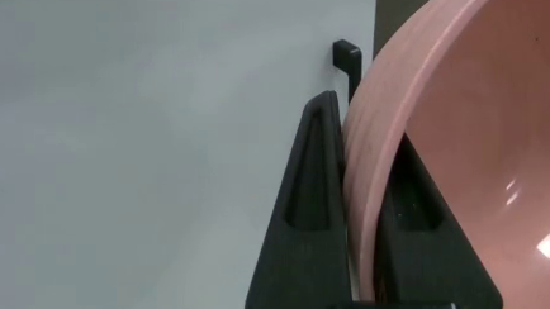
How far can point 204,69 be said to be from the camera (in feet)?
0.84

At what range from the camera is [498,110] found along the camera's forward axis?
14.4 centimetres

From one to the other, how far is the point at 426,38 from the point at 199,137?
0.21m

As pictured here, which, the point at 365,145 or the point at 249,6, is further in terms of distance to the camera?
the point at 249,6

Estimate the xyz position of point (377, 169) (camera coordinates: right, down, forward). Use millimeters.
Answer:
(19, 3, 76)

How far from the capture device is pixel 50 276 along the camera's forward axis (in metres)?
0.27

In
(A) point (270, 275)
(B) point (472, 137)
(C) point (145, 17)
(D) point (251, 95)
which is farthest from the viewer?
(D) point (251, 95)

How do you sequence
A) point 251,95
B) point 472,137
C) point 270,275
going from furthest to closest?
point 251,95
point 472,137
point 270,275

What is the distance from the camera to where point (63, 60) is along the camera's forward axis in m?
0.21

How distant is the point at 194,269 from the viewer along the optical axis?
0.34 m

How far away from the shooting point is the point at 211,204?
12.35 inches

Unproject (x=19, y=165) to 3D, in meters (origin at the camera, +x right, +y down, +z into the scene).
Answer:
(-0.128, 0.005, 0.224)

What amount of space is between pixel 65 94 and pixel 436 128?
0.592 ft

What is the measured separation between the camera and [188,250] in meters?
0.32

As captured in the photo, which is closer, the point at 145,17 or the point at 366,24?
the point at 145,17

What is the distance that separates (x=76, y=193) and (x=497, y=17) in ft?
0.76

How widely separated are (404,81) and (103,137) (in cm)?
20.2

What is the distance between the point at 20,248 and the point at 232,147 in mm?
135

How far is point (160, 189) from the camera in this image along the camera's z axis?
0.28 meters

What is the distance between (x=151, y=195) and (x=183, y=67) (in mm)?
88

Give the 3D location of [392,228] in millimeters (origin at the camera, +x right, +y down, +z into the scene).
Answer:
(22, 14, 74)

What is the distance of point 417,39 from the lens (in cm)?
8.6

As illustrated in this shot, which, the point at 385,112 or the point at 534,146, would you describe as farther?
the point at 534,146
